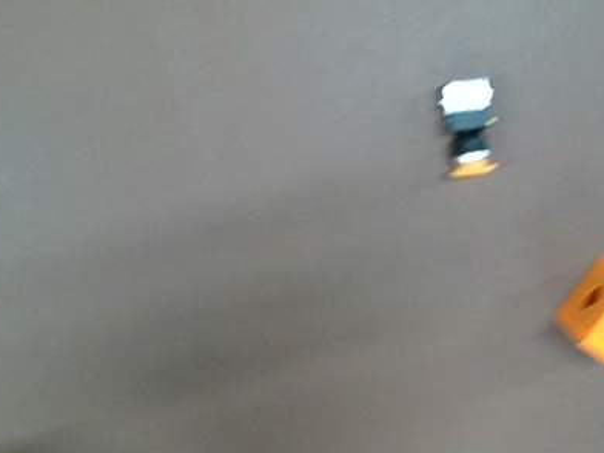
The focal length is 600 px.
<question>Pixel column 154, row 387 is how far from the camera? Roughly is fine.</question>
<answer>approx. 59 cm</answer>
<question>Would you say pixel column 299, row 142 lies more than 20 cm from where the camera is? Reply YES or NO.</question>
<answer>YES</answer>
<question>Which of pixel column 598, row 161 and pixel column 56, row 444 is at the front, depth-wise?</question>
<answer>pixel column 598, row 161</answer>
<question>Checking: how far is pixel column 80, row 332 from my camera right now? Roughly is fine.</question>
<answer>approx. 58 cm</answer>
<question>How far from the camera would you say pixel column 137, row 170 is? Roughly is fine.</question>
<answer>approx. 55 cm</answer>
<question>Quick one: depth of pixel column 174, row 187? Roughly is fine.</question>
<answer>approx. 55 cm</answer>
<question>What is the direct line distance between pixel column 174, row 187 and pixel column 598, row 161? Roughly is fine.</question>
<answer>approx. 37 cm</answer>
